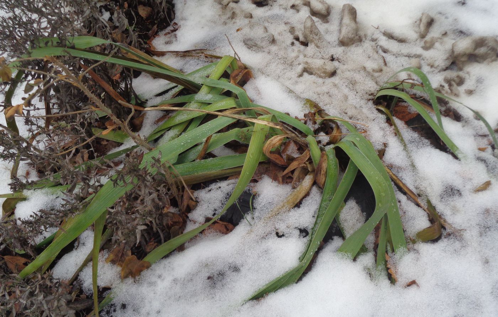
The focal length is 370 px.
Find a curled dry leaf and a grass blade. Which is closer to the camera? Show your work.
Curled dry leaf: at (321, 170), depth ≈ 52.3 cm
Grass blade: at (121, 189), depth ≈ 45.8 cm
Compare the depths: 45.8 < 52.3
Closer to the camera: grass blade
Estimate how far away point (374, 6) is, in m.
0.719
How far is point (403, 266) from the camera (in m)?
0.484
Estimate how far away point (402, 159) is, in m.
0.558
